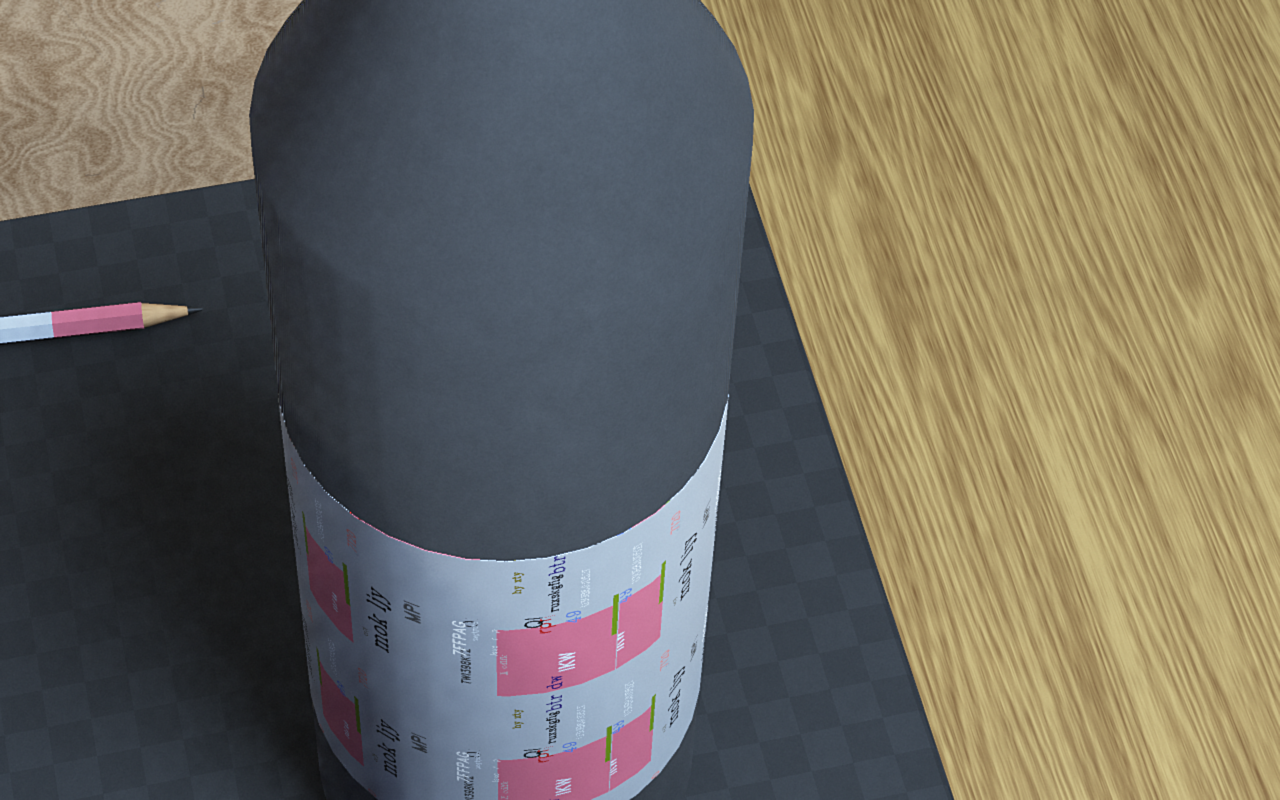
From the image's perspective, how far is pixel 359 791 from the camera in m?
0.688

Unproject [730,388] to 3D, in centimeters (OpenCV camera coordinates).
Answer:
(2.3, -0.3, 79.6)

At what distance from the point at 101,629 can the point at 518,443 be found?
23.1cm

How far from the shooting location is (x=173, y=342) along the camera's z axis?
79.9 centimetres

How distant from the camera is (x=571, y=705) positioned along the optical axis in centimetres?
63.4

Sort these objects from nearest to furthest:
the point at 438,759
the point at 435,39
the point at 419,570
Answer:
the point at 435,39 → the point at 419,570 → the point at 438,759

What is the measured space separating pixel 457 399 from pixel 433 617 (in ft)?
0.251

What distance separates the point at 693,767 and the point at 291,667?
99mm

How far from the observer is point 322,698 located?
67.5 centimetres

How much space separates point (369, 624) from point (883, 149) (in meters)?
1.153

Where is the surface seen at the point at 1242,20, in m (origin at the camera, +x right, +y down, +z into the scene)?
(0.348, -0.219, 1.804)

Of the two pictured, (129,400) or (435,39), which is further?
(129,400)

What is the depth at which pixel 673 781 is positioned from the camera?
70.4cm

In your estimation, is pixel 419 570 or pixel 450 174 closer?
pixel 450 174

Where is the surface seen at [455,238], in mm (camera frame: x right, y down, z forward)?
(-30, -27, 513)

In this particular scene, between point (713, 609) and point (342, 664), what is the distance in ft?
0.458

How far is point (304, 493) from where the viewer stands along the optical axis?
60.4 cm

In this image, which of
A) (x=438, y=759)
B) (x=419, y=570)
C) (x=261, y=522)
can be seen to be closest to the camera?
(x=419, y=570)

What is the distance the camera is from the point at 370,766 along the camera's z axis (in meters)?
0.672

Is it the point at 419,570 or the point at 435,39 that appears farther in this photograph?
the point at 419,570

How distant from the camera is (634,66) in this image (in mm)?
510

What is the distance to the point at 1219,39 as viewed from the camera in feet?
5.891
